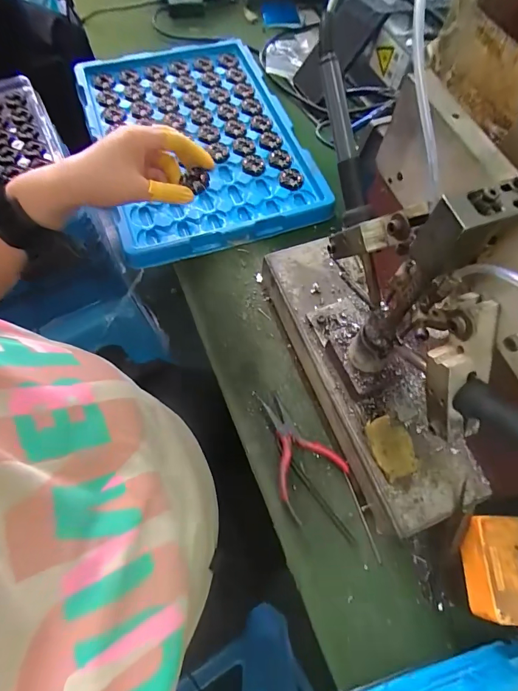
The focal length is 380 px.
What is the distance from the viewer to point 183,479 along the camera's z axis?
378 mm

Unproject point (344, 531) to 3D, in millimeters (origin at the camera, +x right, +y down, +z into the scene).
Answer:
(79, 171, 350)

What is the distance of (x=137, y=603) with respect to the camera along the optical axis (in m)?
0.247

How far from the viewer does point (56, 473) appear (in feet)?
0.830

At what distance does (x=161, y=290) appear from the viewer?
1.335 m

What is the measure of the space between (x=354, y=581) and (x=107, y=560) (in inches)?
8.39

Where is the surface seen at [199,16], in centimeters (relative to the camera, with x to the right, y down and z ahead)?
(-10.9, -60.6, 70.0)

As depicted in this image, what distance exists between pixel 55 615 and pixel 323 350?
10.96 inches

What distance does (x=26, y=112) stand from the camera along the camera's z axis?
0.623 m

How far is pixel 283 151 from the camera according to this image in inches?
20.96

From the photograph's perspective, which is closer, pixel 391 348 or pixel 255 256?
pixel 391 348

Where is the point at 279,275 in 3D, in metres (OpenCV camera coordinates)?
(0.022, -0.074, 0.404)

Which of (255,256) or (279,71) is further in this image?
(279,71)

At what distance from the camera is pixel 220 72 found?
61.4cm

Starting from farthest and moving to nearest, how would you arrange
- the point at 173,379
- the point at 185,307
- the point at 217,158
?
the point at 185,307
the point at 173,379
the point at 217,158

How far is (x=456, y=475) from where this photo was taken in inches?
12.89

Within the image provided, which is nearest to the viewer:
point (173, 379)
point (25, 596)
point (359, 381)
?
point (25, 596)

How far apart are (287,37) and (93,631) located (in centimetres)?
86.0

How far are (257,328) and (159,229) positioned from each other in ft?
0.596

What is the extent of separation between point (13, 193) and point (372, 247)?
1.068 feet

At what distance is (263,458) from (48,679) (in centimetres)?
22.3

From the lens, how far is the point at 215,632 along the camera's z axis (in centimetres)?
95.4

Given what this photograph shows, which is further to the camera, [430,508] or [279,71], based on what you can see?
[279,71]
